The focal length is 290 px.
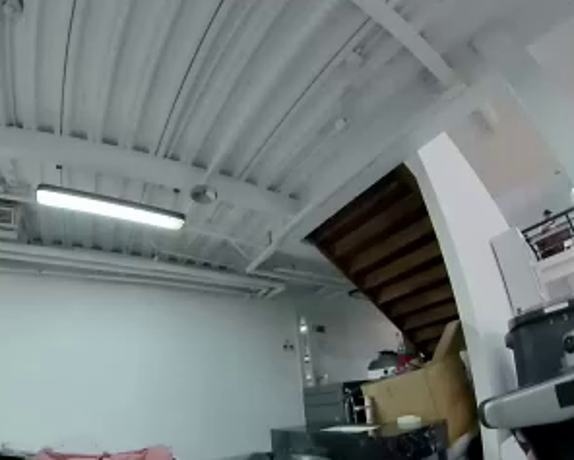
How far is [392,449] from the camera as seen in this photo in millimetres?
944

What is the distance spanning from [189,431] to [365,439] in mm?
2357

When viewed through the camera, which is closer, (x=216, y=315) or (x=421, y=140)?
(x=421, y=140)

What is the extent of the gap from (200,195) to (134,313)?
5.912 feet

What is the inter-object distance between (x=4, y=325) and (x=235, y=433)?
2822mm

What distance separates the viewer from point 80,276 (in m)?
2.774

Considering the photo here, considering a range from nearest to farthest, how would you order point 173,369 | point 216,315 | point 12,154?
1. point 12,154
2. point 173,369
3. point 216,315

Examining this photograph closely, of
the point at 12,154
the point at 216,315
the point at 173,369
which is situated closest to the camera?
the point at 12,154

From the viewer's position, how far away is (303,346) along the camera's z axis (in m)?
4.062

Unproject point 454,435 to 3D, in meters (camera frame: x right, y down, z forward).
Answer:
(0.950, 1.047, 1.213)

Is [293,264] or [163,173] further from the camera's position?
[293,264]

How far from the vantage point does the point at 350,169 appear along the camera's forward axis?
2.408 metres

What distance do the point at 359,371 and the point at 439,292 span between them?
2188 mm

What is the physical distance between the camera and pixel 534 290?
2.046 meters

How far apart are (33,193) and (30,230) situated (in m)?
0.706

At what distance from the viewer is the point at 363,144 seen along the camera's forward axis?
233.5cm

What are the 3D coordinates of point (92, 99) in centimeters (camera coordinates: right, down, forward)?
(-124.7, -93.3, 173.1)

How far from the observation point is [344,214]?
2.913 meters

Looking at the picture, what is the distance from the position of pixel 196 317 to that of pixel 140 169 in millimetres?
2007

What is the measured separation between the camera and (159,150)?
2195 millimetres

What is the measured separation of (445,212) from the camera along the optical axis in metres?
1.902

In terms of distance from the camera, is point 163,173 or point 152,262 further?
point 152,262

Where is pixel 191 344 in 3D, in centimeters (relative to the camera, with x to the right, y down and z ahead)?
(-113.7, 131.4, 312.9)
